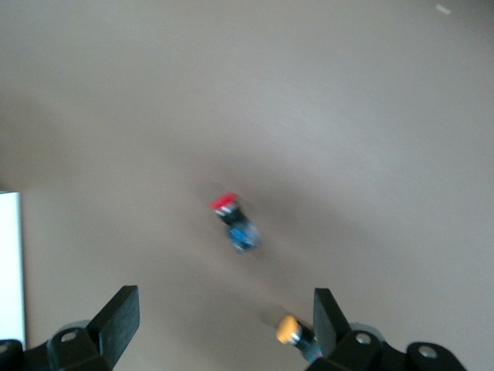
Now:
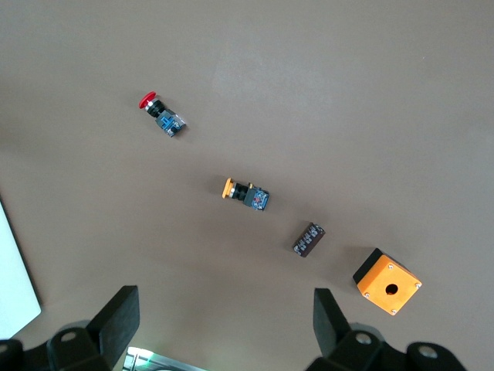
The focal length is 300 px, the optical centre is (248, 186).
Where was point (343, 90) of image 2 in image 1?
[469, 256]
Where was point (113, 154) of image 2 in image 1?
[161, 242]
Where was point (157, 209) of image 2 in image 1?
[193, 318]
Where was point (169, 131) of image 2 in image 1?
[238, 246]
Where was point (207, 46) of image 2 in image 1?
[312, 156]
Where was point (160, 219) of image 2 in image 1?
[193, 330]
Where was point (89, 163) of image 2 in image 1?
[131, 243]
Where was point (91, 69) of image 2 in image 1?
[165, 141]
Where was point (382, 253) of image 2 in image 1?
out of view
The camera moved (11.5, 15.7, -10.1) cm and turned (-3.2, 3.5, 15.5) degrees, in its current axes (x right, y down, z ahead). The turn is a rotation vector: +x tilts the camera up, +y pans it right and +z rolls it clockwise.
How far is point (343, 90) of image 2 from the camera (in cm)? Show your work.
Same point in image 1: (469, 256)
Lens distortion: small
With the camera's turn undone = (469, 256) rotated by (3.2, -3.5, -15.5) degrees = (449, 180)
Parallax in x = 449 − 343 = 106 px
Pixels from centre = 449 − 248 = 201 px
Depth = (focal length × move right − pixels from centre × move ahead) / parallax = (300 × 11.5 − 201 × (-10.1)) / 106 = (3450 − (-2030.1)) / 106 = 5480.1 / 106 = 51.7 cm
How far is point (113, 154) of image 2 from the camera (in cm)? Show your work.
Same point in image 1: (161, 242)
Lens distortion: small
With the camera's turn undone = (161, 242) rotated by (3.2, -3.5, -15.5) degrees = (158, 250)
Parallax in y = 250 − 154 = 96 px
Pixels from centre = 250 − 186 = 64 px
Depth = (focal length × move down − pixels from centre × move ahead) / parallax = (300 × 15.7 − 64 × (-10.1)) / 96 = (4710 − (-646.4)) / 96 = 5356.4 / 96 = 55.8 cm
